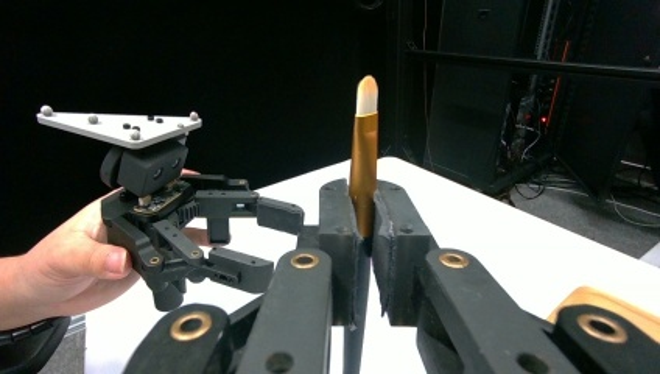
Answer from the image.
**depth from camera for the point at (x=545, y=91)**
about 1.812 m

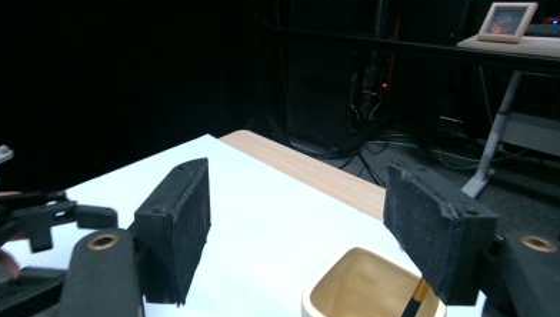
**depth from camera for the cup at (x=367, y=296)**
about 0.279 m

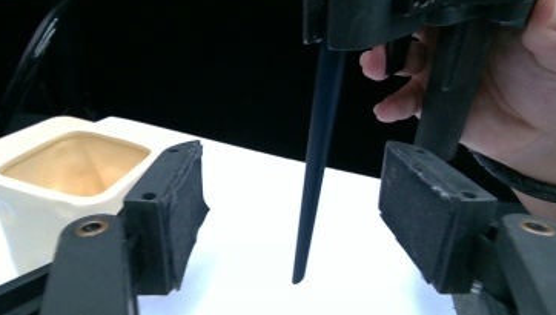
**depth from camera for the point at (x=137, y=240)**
about 0.075 m

